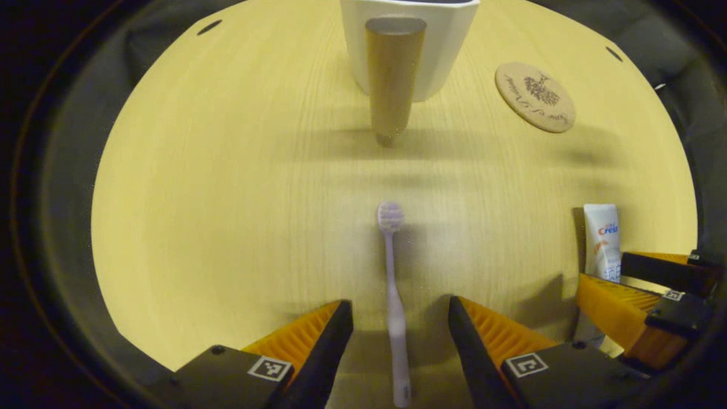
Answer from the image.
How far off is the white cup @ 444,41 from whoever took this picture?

About 97 millimetres.

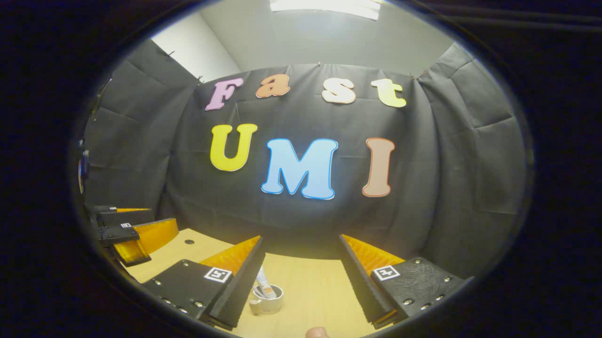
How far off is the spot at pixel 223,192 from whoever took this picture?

About 730 millimetres.

